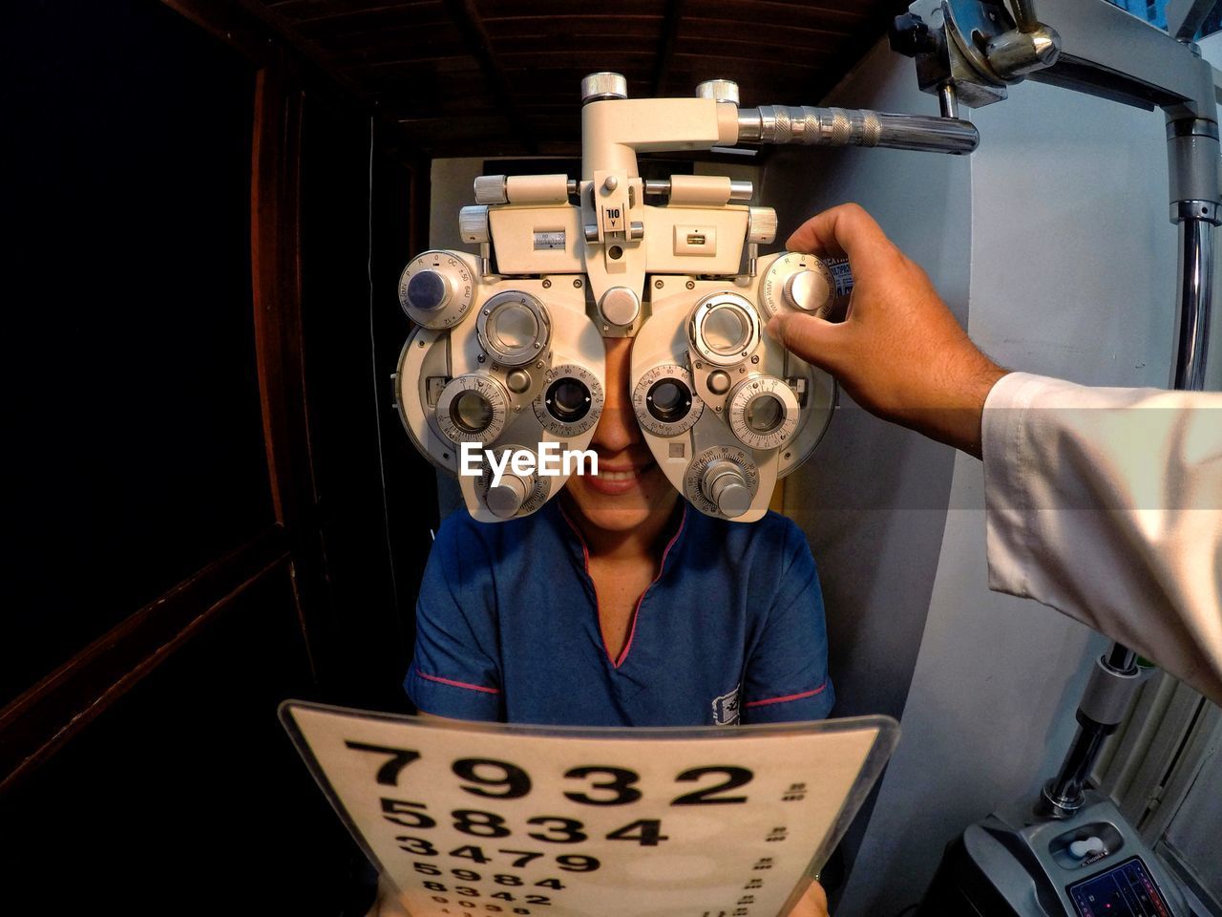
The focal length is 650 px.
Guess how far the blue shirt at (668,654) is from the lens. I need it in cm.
63.4
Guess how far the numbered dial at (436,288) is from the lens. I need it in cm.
47.6
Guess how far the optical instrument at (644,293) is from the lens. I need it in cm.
52.5
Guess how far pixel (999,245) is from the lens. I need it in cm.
66.2
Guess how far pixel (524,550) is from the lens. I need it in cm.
64.9
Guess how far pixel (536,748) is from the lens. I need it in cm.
35.5
